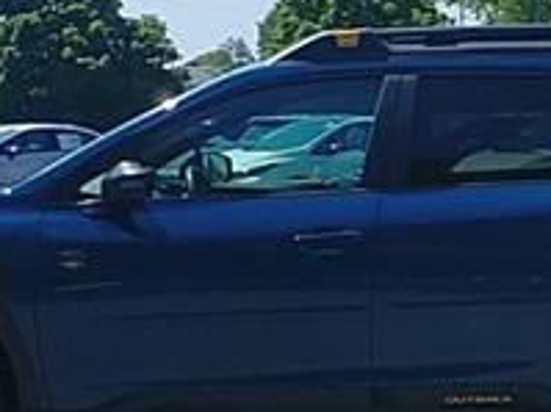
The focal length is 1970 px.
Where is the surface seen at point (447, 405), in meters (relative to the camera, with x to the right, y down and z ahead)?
(0.67, 0.77, 7.62)

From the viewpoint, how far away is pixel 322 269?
761 centimetres

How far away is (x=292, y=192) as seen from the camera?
7770 millimetres

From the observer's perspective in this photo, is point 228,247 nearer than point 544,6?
Yes

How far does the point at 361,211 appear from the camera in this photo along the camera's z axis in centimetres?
766

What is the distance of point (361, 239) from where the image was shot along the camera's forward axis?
7.60 m

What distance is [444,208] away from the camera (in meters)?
7.63

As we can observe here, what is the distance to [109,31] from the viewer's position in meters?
74.9

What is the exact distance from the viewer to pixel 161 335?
302 inches

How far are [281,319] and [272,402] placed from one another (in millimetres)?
331

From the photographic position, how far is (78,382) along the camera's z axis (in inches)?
303

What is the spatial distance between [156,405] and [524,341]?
1456 mm

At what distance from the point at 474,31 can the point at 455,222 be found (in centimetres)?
98

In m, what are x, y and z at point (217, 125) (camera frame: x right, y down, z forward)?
(-0.23, -0.32, 7.90)

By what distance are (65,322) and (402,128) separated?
152 centimetres

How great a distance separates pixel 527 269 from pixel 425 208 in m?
0.46

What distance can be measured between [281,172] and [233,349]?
0.74 metres

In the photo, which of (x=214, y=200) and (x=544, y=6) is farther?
(x=544, y=6)

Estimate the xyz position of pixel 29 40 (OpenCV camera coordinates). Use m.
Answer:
(-9.15, -6.16, 73.89)

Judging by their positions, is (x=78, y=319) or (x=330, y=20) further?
(x=330, y=20)

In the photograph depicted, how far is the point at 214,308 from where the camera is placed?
7.64m
